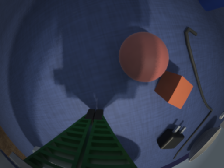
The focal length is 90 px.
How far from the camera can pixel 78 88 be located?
0.304ft

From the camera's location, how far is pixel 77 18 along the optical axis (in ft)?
0.231

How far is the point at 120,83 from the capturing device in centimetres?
9.2

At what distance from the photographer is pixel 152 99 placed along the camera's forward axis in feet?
0.320

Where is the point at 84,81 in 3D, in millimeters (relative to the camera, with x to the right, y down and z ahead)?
(-29, -3, 90)

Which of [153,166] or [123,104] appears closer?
[123,104]

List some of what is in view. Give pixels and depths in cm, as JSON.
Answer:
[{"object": "ball", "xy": [143, 57], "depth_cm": 4.7}, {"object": "block", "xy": [173, 89], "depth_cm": 6.5}, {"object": "plug", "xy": [171, 137], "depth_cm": 9.4}]

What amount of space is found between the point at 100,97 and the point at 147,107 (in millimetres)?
59

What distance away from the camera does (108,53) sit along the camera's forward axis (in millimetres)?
83

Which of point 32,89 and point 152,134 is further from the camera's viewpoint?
point 152,134

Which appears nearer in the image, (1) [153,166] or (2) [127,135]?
(2) [127,135]

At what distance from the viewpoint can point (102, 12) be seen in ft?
0.229

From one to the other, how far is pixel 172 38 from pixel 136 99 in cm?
8.5

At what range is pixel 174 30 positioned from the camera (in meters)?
0.073

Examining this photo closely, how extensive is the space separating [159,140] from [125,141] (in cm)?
5.9

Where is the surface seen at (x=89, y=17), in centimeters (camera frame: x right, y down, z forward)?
(-2.3, -6.9, 7.1)

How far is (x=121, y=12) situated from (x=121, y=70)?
62 millimetres

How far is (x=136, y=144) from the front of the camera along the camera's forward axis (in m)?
0.123
